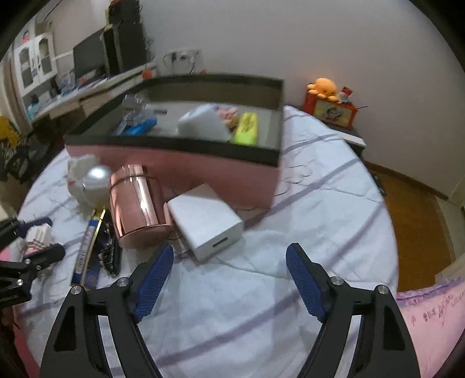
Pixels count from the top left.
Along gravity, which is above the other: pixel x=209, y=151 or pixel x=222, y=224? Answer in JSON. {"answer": "pixel x=209, y=151"}
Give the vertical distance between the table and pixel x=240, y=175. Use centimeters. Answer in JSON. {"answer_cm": 3.1}
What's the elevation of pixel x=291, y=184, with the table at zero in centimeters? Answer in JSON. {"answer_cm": 0.0}
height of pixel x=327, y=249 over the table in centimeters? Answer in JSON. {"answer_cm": 0.0}
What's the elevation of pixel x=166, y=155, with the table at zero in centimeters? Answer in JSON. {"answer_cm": 4.0}
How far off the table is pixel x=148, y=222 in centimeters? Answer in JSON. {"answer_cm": 3.0}
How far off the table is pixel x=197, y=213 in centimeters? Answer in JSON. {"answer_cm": 1.8}
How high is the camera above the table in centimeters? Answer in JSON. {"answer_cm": 12.0}
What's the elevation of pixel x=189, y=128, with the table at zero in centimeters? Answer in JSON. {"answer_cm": 4.7}
